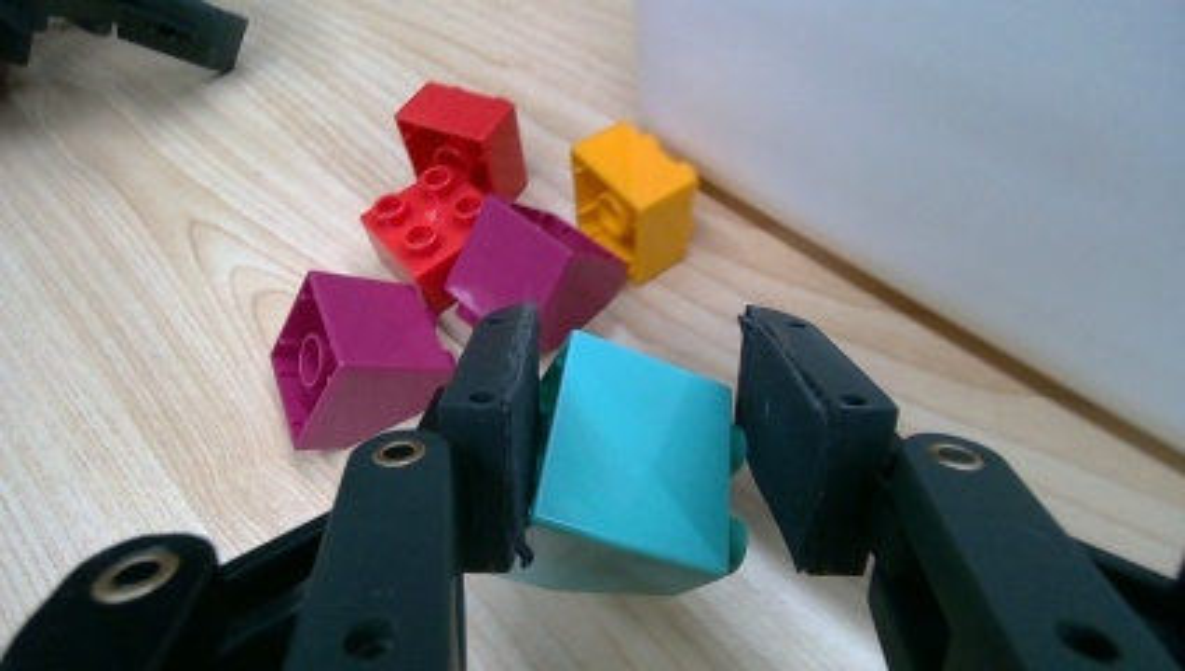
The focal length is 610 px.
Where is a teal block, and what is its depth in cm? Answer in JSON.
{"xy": [635, 532], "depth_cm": 8.3}
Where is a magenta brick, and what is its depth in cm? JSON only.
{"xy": [364, 364], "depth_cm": 13.5}
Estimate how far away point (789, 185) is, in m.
0.162
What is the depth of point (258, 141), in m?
0.226
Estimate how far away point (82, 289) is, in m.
0.190
